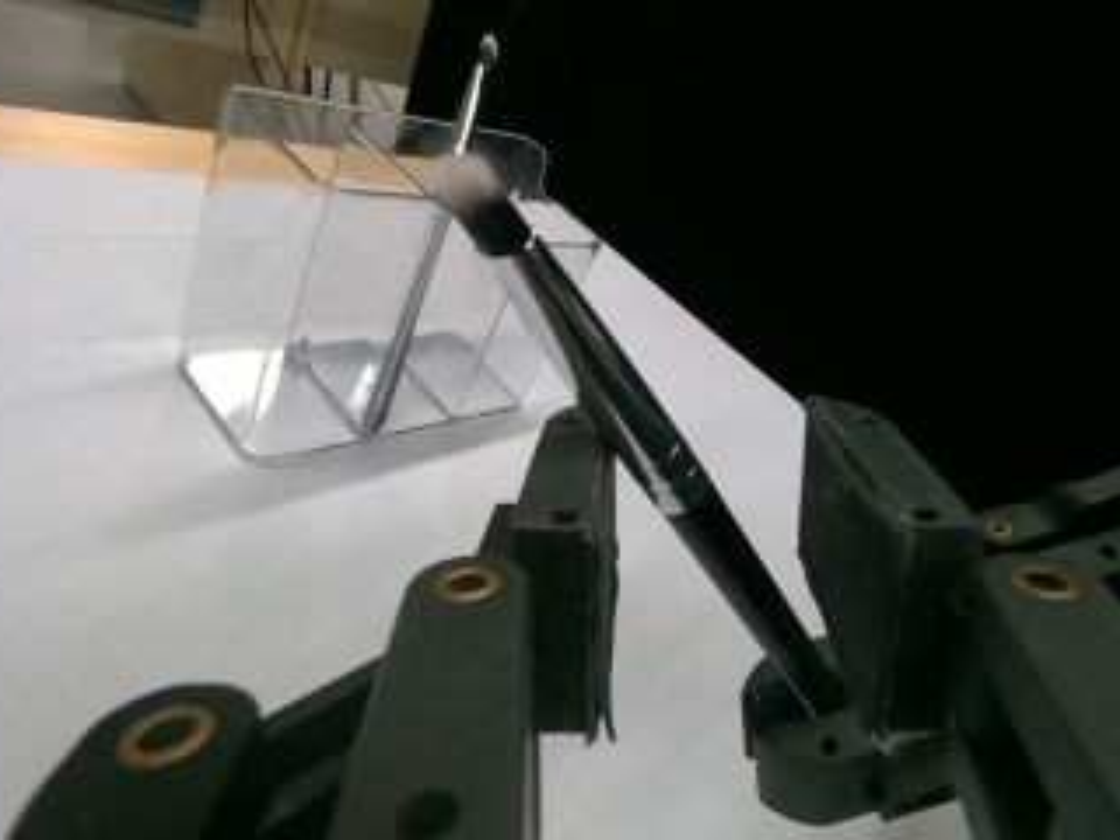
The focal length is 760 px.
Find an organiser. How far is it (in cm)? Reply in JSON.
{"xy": [348, 306], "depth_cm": 22.7}
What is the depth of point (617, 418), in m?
0.086
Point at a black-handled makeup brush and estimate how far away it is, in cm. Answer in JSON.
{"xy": [586, 355], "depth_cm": 8.0}
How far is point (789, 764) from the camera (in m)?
0.126
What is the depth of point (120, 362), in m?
0.253
